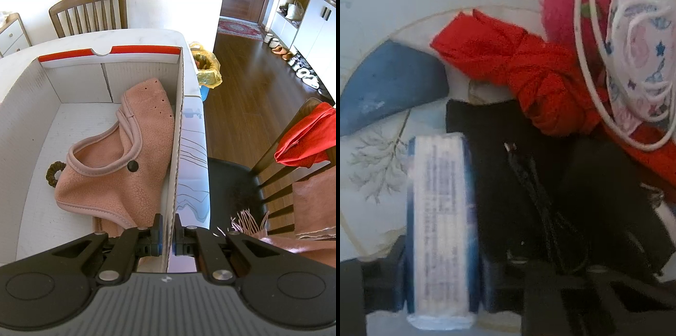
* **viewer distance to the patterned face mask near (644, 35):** 179 mm.
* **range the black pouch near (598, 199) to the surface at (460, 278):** 79 mm.
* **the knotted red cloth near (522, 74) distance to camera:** 192 mm.
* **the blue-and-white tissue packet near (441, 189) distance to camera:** 128 mm.
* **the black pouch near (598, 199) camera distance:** 164 mm.
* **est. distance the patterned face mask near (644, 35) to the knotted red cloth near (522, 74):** 74 mm.
